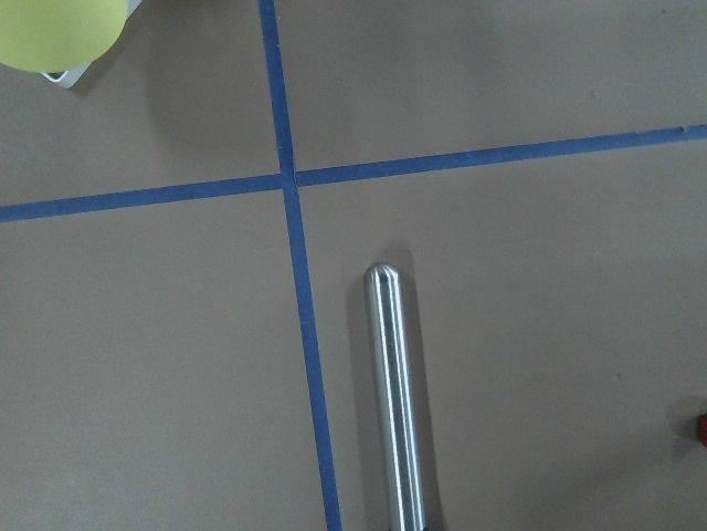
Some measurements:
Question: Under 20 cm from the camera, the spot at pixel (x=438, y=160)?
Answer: no

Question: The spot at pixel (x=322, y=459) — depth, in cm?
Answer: 34.3 cm

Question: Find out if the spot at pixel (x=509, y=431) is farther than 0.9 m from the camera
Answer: no

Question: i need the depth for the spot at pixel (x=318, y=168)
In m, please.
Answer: 0.330 m

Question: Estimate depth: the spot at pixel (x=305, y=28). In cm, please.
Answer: 32.3 cm

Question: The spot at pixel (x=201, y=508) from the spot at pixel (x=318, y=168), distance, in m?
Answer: 0.236 m

